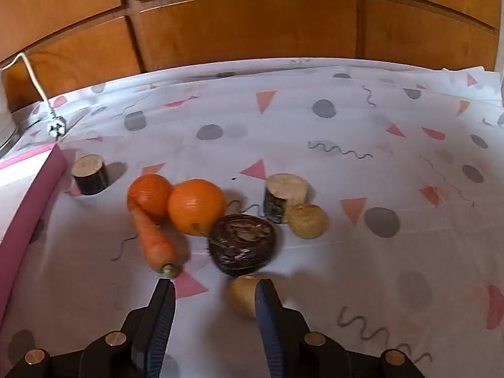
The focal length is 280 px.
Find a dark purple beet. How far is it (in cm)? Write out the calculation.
Pixel: (242, 243)
Edge pixels: (209, 251), (277, 234)
Size in pixels = sqrt((277 - 209)^2 + (251 - 234)^2) = 70 px
Real size: about 4.5 cm
Distance from the camera = focal length * real size / size in pixels = 280 * 4.5 / 70 = 18.0 cm
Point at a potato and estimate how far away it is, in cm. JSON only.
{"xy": [242, 295], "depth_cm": 14.5}
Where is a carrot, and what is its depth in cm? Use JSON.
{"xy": [155, 240], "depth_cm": 17.8}
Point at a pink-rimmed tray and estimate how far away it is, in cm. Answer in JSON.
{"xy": [10, 258], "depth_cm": 18.2}
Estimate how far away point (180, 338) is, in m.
0.15
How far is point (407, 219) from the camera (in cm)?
17.8
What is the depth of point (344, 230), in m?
0.18
